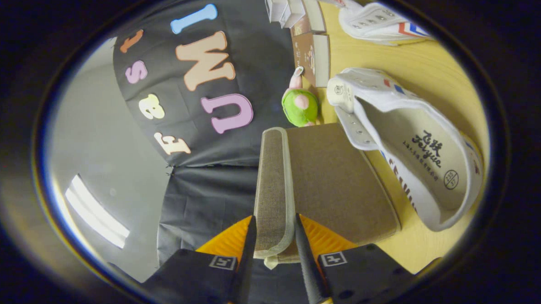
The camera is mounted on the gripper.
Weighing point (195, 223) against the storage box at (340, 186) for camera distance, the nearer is the storage box at (340, 186).
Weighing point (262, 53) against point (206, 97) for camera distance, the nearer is point (262, 53).
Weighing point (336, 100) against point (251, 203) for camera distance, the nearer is point (336, 100).
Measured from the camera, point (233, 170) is 124.2 centimeters away.
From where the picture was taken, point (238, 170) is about 123.8 centimeters away.
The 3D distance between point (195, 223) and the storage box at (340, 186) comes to 116.1 centimeters.
